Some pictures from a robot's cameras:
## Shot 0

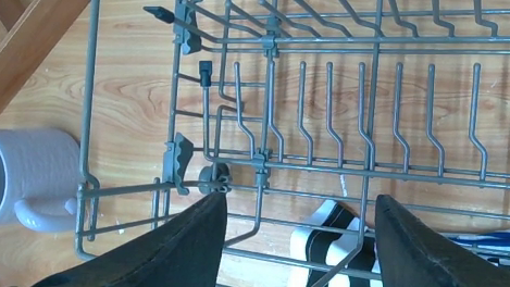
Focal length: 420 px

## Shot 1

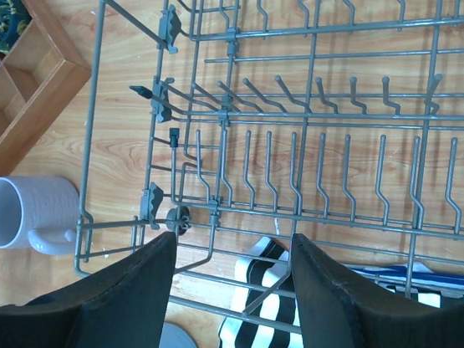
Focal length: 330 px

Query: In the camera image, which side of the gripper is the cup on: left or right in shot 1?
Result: left
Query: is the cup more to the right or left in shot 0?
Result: left
